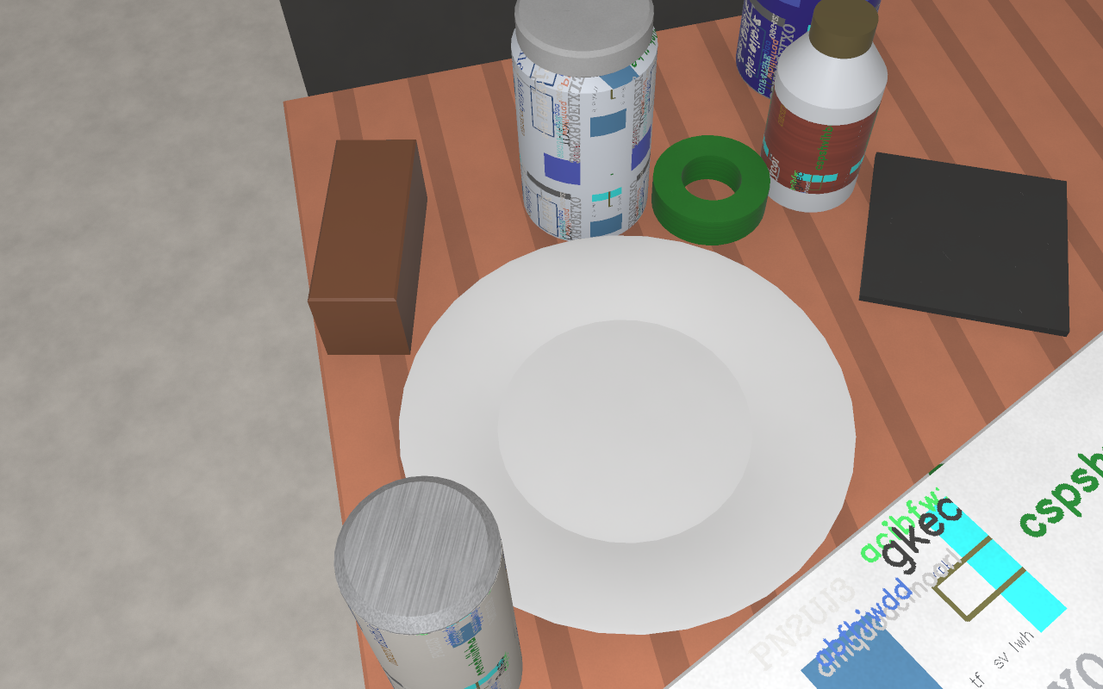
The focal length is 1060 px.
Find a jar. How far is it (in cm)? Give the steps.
Pixel: (584, 112)
Endpoints: (517, 120), (651, 120)
Span in the image = 651 - 517 = 134 px
Actual span ≈ 6.4 cm
Distance from the camera = focal length · actual span / span in the image = 1060 · 6.4 / 134 = 50.6 cm
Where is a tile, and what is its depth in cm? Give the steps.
Pixel: (968, 244)
Endpoints: (867, 228), (1068, 259)
Span in the image = √((1068 - 867)² + (259 - 228)²) = 203 px
Actual span ≈ 10.2 cm
Distance from the camera = focal length · actual span / span in the image = 1060 · 10.2 / 203 = 53.3 cm
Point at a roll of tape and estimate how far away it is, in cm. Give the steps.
Pixel: (708, 214)
Endpoints: (653, 183), (767, 197)
Span in the image = √((767 - 653)² + (197 - 183)²) = 115 px
Actual span ≈ 6.0 cm
Distance from the camera = focal length · actual span / span in the image = 1060 · 6.0 / 115 = 55.3 cm
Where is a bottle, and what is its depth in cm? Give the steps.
Pixel: (824, 108)
Endpoints: (772, 93), (877, 115)
Span in the image = √((877 - 772)² + (115 - 93)²) = 107 px
Actual span ≈ 5.2 cm
Distance from the camera = focal length · actual span / span in the image = 1060 · 5.2 / 107 = 51.5 cm
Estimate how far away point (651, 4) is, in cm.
47.5
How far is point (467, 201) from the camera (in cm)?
58.6
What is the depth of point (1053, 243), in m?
0.552
